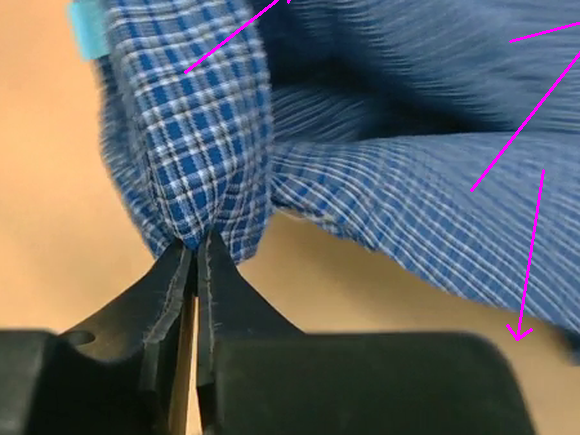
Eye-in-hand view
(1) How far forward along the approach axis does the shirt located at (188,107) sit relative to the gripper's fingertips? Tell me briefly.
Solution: Looks like 17 mm.
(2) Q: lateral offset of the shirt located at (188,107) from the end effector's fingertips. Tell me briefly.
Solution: For the shirt located at (188,107): 2 mm to the left.
